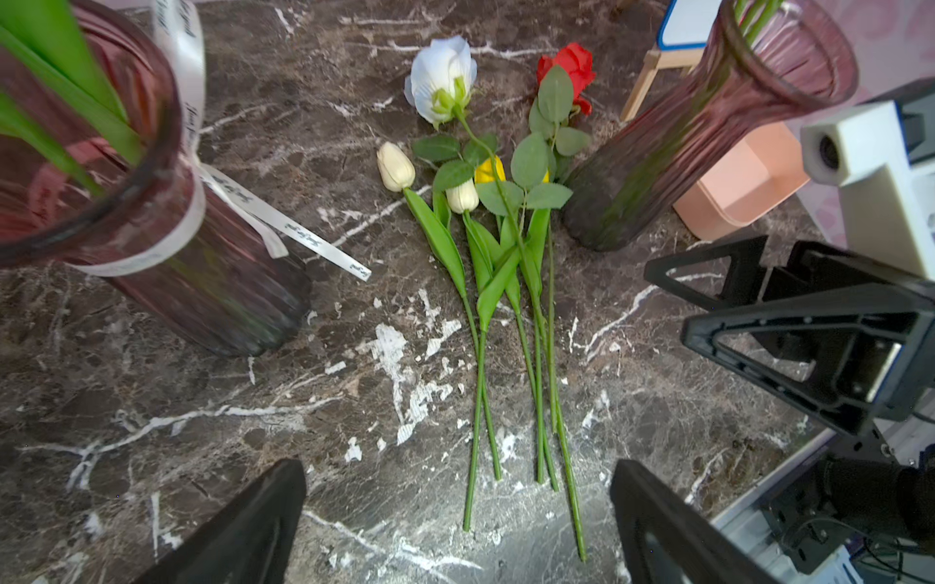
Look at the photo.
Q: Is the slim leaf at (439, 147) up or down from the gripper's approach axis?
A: up
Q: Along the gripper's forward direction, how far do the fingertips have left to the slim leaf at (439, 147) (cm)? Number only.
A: 33.2
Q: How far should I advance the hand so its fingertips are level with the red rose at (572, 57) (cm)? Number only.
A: 40.0
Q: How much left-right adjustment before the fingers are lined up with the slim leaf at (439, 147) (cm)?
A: 1.9 left
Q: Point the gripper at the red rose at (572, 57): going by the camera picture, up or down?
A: up
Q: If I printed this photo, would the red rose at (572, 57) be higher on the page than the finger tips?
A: yes
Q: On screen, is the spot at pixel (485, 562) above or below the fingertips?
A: below
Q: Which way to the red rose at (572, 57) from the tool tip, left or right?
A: right
